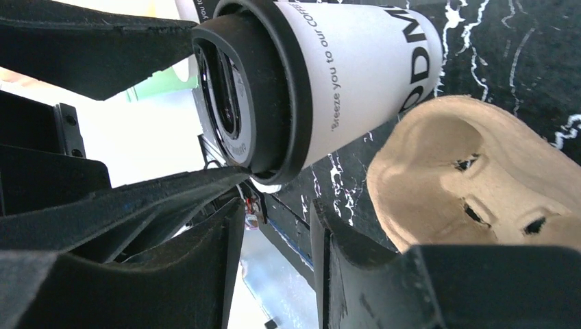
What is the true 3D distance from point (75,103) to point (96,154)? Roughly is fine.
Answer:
The real-world distance between point (75,103) and point (96,154) is approximately 13 cm.
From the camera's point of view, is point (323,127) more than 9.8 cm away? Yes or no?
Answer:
yes
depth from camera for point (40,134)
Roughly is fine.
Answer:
Point (40,134) has a depth from the camera of 15 cm.
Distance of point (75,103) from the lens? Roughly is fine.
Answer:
Point (75,103) sits 68 cm from the camera.
